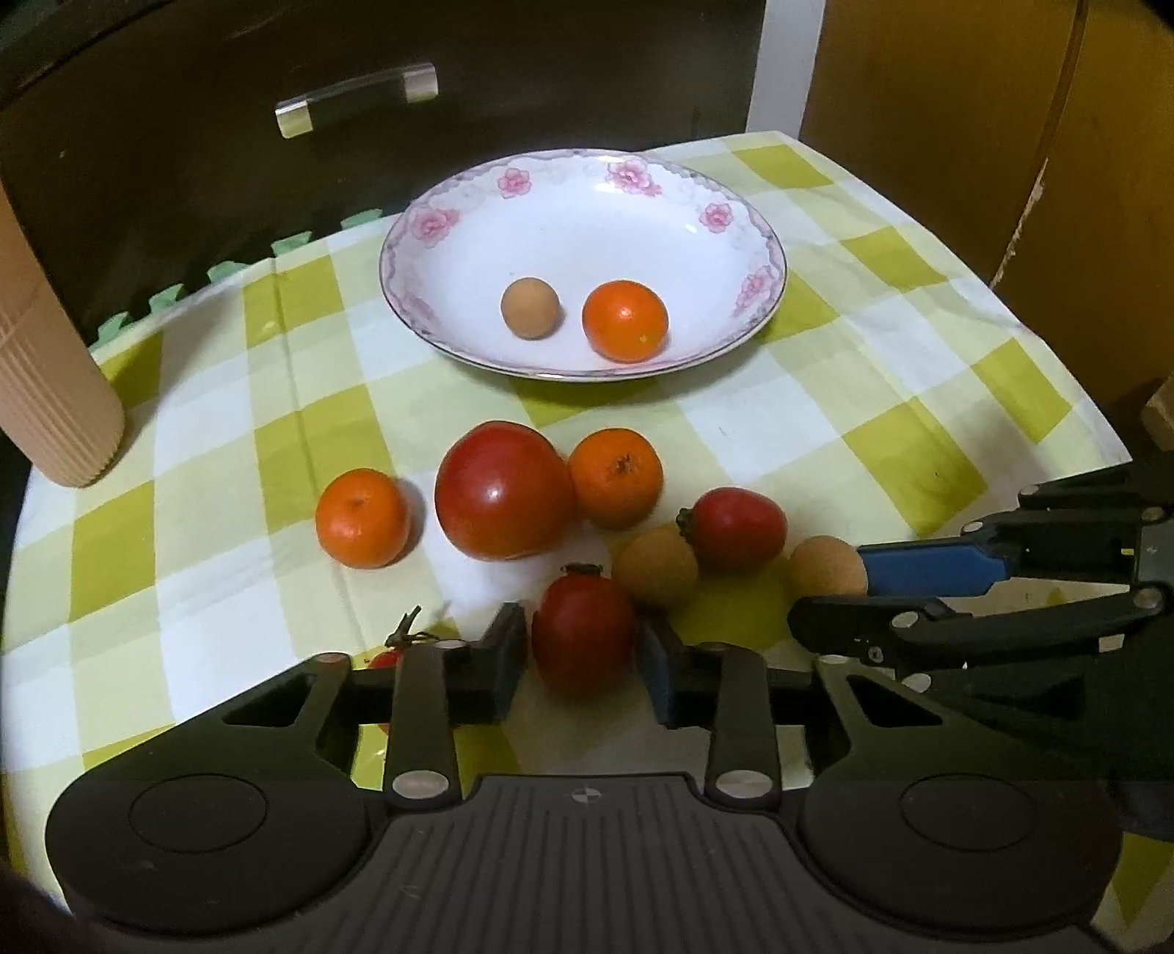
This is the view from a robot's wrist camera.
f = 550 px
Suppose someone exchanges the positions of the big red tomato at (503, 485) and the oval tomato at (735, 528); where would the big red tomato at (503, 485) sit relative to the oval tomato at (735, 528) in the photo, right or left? Right
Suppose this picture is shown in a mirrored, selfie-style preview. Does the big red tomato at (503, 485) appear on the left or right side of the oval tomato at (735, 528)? Right
